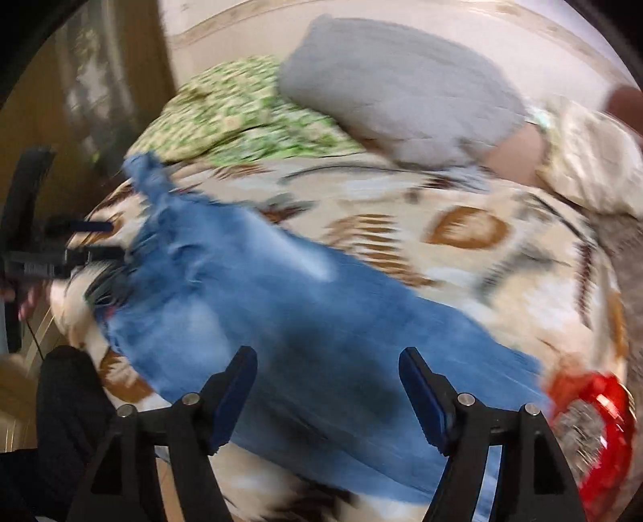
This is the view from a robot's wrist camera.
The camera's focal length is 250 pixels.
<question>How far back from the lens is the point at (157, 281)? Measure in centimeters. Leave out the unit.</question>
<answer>25.0</answer>
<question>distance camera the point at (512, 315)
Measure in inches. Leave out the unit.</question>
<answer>9.3</answer>
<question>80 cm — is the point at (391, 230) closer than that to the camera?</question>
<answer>Yes</answer>
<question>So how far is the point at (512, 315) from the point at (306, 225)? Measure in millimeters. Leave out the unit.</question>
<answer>303</answer>
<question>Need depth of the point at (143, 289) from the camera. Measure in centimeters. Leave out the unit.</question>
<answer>24.0</answer>
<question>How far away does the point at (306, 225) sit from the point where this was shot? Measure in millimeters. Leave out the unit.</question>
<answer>346</answer>
